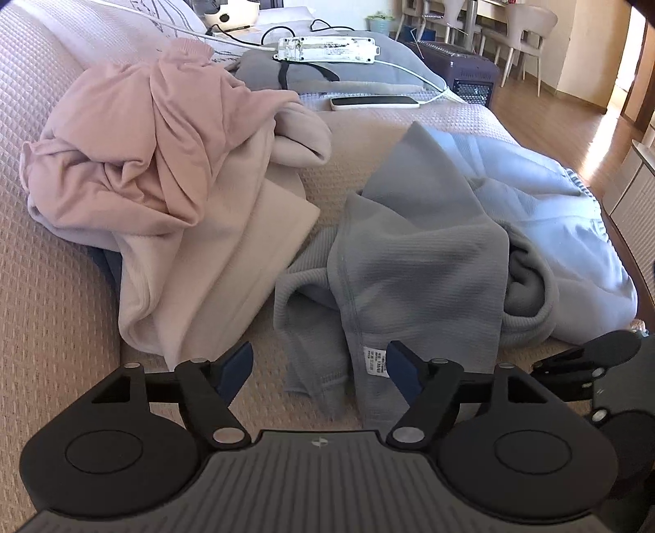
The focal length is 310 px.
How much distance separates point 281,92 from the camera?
0.795 ft

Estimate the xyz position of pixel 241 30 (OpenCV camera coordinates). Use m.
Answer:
(-0.367, -1.116, 1.036)

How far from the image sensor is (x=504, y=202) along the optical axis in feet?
0.84

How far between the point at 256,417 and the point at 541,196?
363 mm

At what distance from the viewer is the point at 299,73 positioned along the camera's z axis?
438mm

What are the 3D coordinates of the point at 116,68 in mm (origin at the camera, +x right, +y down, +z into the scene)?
(-165, -165, 161)

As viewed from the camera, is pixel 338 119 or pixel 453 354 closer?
pixel 453 354

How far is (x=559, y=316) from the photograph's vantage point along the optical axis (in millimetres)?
216

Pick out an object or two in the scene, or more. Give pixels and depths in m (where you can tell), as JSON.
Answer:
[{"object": "grey garment", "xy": [414, 267], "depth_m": 0.194}, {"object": "bed", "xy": [49, 328]}, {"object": "phone", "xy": [375, 102], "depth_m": 0.453}]

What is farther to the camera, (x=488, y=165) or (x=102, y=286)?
(x=488, y=165)

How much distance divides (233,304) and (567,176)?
1.470ft

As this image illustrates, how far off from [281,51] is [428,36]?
301.8cm

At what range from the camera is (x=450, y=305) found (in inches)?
7.47

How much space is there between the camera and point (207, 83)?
7.11 inches

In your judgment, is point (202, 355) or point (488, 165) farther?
point (488, 165)

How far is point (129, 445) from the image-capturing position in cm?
4.8

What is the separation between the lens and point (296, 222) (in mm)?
246

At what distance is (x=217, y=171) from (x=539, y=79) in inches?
124.98
